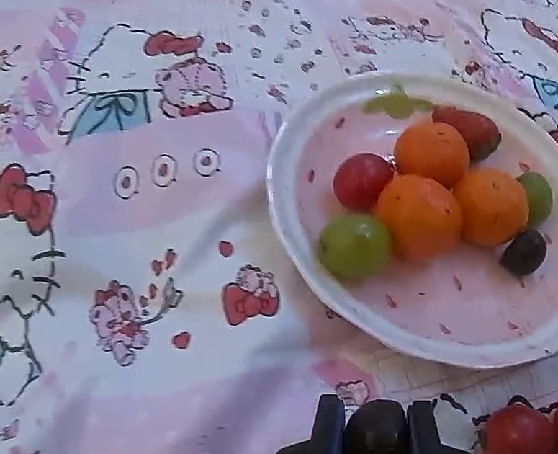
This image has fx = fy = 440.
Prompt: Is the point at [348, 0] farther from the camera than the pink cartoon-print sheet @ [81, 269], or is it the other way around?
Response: The point at [348, 0].

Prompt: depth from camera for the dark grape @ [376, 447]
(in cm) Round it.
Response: ~10 cm.

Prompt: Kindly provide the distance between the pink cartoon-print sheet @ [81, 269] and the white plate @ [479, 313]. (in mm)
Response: ~202 mm.

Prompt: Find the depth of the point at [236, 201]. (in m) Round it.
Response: ~0.23 m.

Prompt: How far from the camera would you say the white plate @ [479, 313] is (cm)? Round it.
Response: ~21 cm.

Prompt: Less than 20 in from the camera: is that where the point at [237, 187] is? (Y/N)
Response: Y.

